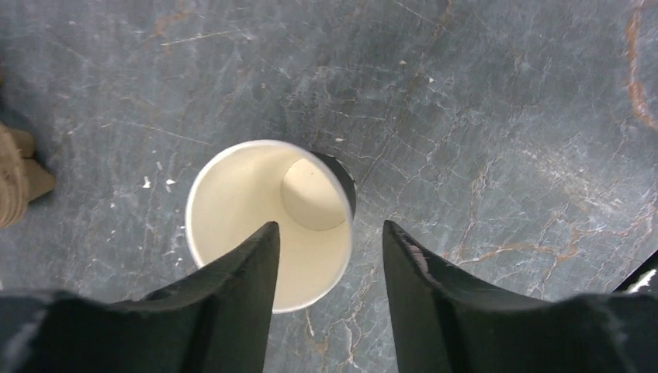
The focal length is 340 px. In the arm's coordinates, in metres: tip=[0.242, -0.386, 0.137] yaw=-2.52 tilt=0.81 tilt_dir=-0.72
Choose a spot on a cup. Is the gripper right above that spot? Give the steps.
Cup: pixel (279, 188)
Going straight down, the gripper lands at: (366, 196)
Offset right in the image ≈ -0.066 m
Offset up in the image ≈ 0.007 m
Image right, in the arm's axes = (cos(yaw), sin(yaw)) = (cos(-2.52), sin(-2.52)) = (-0.813, -0.582)
Image up, in the arm's axes = (-sin(yaw), cos(yaw)) = (0.582, -0.813)
Move = offset right × image right + offset up × image up = -0.066 × (-0.813, -0.582) + 0.007 × (0.582, -0.813) = (0.058, 0.033) m
Target = tip + move = (0.242, -0.386) + (0.058, 0.033) = (0.300, -0.353) m
Distance to move = √(0.058² + 0.033²) = 0.067 m
Lined up (within 0.02 m)? 0.067 ≥ 0.02, so no
